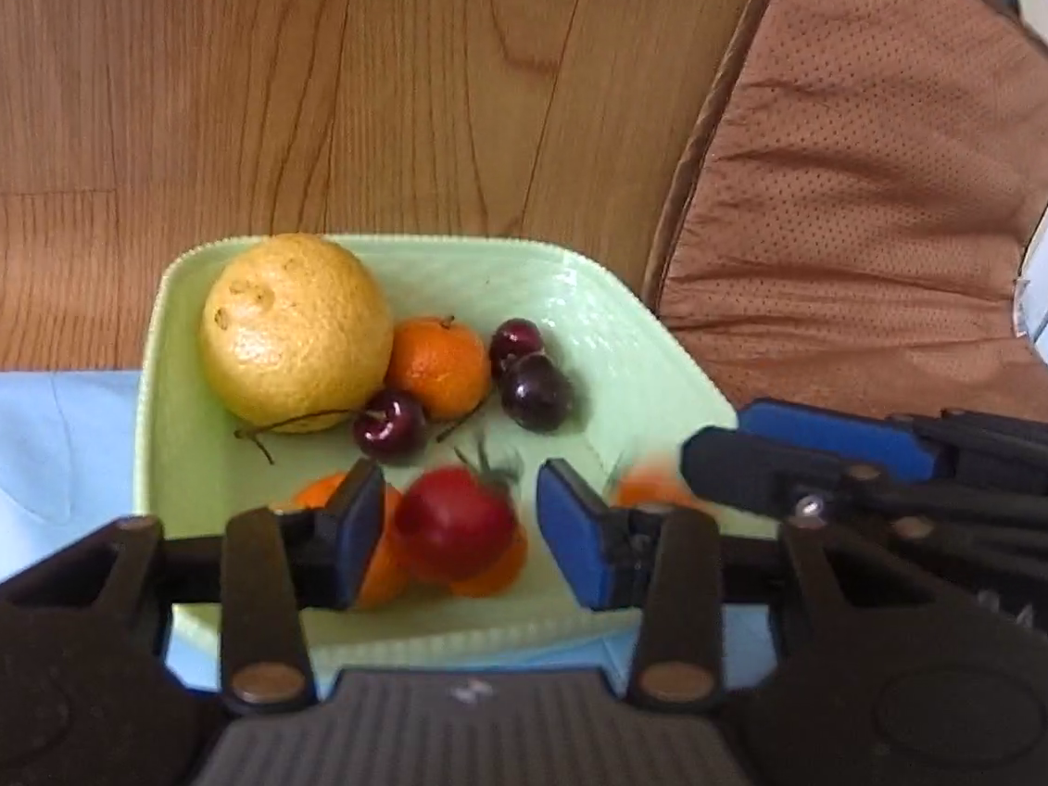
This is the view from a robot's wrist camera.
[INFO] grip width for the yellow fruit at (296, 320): 62 millimetres
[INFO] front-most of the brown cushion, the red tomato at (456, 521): the red tomato
